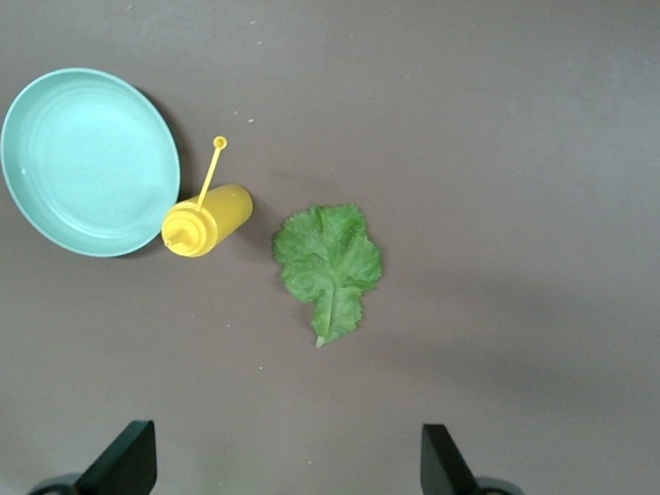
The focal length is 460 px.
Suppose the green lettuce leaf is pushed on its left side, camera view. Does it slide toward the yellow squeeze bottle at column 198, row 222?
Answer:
no
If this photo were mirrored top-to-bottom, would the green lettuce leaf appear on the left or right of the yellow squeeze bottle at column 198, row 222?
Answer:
right
